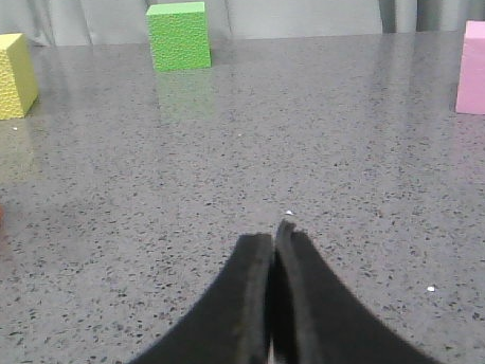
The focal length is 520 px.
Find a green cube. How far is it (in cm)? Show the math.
Position in the image: (178, 24)
Edge pixels: (175, 3), (181, 68)
Size in the image = √((181 - 175)² + (68 - 3)²) = 65 px
Physical size ≈ 7.1 cm
Depth = focal length · physical size / size in the image = 520 · 7.1 / 65 = 56.8 cm
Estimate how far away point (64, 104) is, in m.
0.478
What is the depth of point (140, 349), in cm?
20.3
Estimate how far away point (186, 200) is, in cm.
30.7
